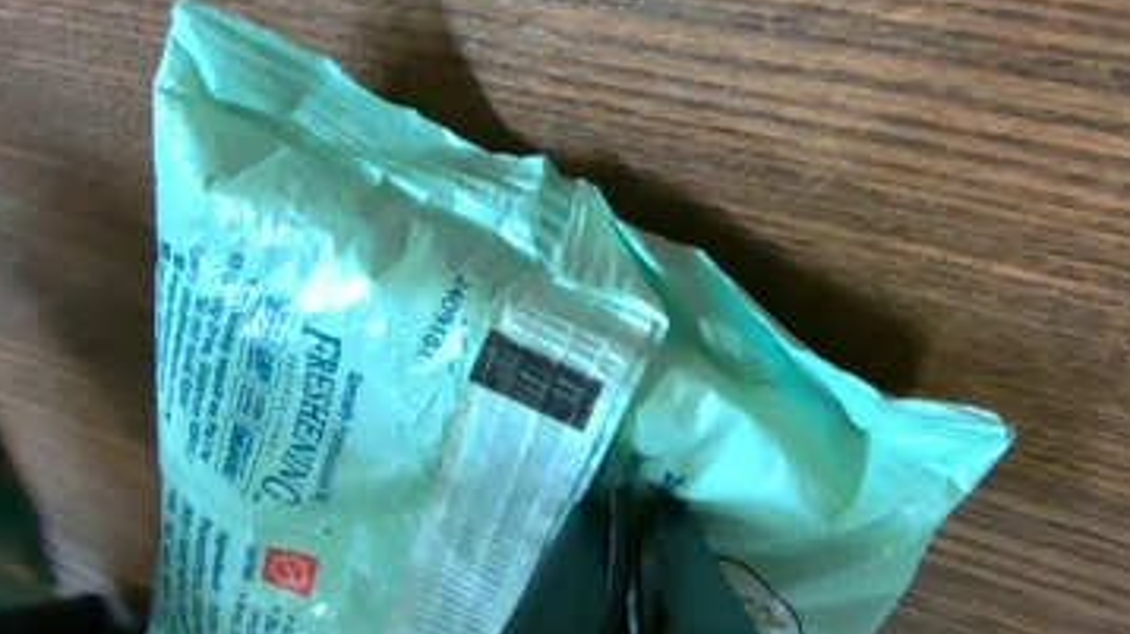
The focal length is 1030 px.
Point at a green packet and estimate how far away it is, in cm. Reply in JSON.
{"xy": [449, 351], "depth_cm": 8.7}
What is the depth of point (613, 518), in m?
0.086
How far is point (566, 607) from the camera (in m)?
0.070
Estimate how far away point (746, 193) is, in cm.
9.4
